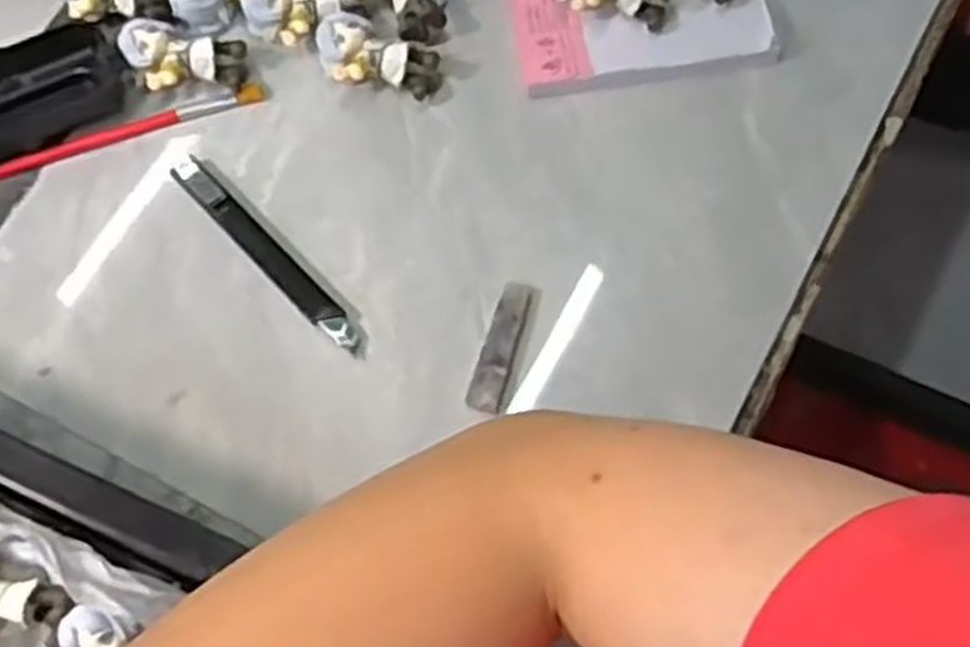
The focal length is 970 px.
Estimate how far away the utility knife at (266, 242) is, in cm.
44.9
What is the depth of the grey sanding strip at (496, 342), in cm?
43.3
